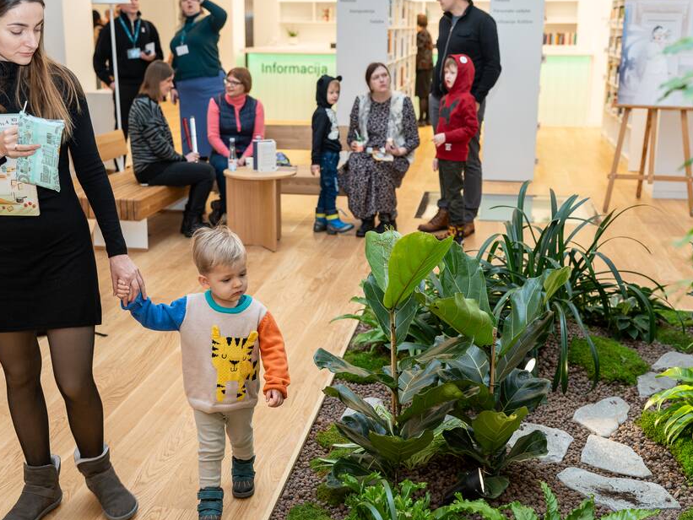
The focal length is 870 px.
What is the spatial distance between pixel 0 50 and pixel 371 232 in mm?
1118

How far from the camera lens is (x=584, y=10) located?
13.7m

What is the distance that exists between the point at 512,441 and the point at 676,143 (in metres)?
5.41

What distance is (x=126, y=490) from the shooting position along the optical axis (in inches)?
106

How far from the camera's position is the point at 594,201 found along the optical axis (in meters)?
7.59

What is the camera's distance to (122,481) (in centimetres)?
292

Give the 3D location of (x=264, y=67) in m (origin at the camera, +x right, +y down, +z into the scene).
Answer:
(-1.25, -2.93, 13.19)

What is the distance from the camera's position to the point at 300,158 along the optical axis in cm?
992

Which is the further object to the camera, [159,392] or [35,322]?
[159,392]

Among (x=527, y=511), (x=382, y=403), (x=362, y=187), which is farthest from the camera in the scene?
(x=362, y=187)

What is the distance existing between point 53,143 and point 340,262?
3.47 meters

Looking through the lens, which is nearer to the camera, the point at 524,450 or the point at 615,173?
the point at 524,450

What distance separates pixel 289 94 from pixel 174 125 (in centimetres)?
183

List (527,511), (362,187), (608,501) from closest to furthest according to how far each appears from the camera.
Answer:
1. (527,511)
2. (608,501)
3. (362,187)

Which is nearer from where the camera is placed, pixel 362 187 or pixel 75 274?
pixel 75 274

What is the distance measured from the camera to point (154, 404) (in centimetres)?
351

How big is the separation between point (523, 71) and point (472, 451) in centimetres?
620

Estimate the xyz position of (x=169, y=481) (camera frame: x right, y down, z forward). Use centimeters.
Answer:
(-60, 75, 290)

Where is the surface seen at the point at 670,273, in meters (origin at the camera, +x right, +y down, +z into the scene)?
(1.97, 0.08, 5.36)

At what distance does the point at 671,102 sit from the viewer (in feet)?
23.8

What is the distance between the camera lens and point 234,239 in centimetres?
247

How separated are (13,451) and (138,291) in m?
1.11

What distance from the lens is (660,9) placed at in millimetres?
6980
